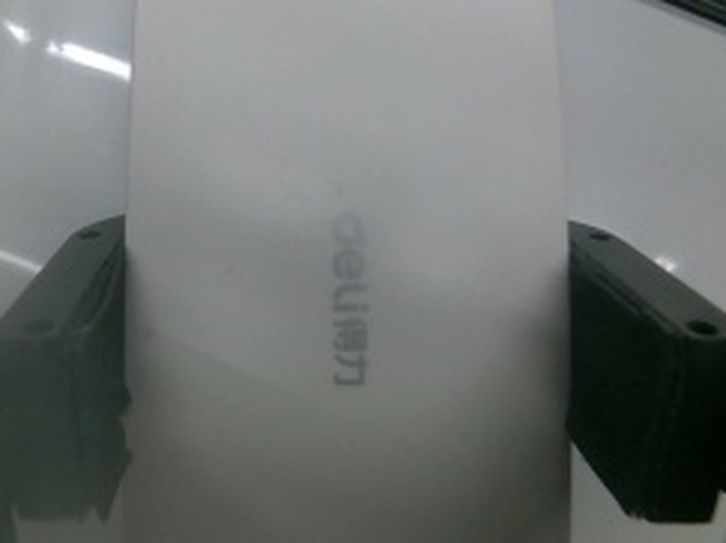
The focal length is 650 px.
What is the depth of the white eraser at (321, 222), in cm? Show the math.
True size ~ 5.9 cm
Opposite edges: (129, 222), (563, 222)
Size in pixels = 563 - 129 = 434 px
Distance from the camera = focal length * true size / size in pixels = 650 * 5.9 / 434 = 8.8 cm
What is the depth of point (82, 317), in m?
0.074
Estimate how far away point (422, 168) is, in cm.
8.8
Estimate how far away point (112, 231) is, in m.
0.093
